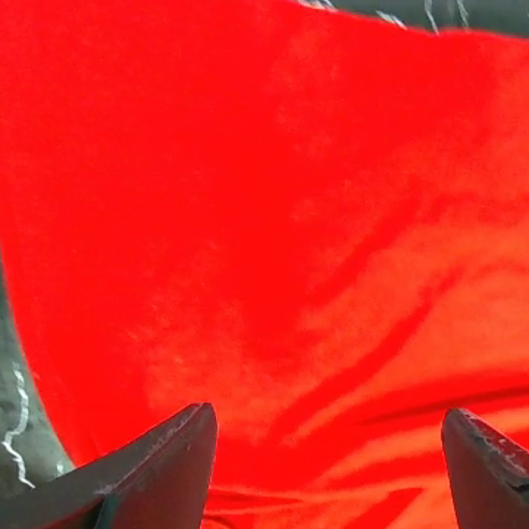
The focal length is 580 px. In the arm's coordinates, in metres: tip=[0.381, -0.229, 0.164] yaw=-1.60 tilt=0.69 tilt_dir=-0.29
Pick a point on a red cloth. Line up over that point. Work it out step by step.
Red cloth: at (338, 227)
Going straight down, the gripper lands at: (269, 329)
Offset right in the image ≈ 0.034 m
Offset up in the image ≈ 0.052 m
Image right, in the arm's axes = (cos(yaw), sin(yaw)) = (cos(-1.60), sin(-1.60)) = (-0.029, -1.000)
Image up, in the arm's axes = (-sin(yaw), cos(yaw)) = (1.000, -0.029)
Move = offset right · image right + offset up · image up = 0.034 · (-0.029, -1.000) + 0.052 · (1.000, -0.029) = (0.051, -0.036) m
Goal = tip + move = (0.381, -0.229) + (0.051, -0.036) = (0.432, -0.265) m
Distance to move = √(0.051² + (-0.036)²) = 0.062 m
Lined up before moving (within 0.02 m)? 0.062 ≥ 0.02, so no
